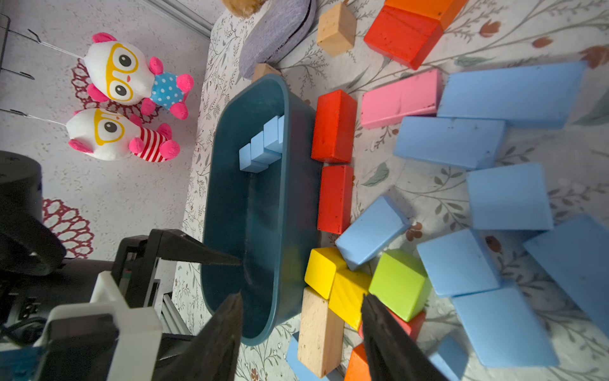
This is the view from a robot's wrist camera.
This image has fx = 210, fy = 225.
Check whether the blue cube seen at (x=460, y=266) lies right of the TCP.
Yes
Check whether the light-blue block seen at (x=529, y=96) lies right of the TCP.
Yes
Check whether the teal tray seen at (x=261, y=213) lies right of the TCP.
No
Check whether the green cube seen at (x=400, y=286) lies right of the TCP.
Yes
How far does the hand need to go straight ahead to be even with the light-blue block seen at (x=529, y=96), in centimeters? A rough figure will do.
7
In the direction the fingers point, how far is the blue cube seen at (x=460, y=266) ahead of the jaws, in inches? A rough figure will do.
1
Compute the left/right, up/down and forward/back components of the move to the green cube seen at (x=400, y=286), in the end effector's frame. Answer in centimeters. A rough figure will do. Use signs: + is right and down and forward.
[6, 3, 4]
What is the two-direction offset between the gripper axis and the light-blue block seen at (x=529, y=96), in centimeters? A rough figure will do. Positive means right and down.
[13, -8]
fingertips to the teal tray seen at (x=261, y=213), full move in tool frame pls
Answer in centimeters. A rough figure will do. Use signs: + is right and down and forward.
[-6, 8, 20]
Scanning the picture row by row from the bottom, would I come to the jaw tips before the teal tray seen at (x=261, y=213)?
Yes
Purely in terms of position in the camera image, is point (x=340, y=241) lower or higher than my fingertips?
Higher
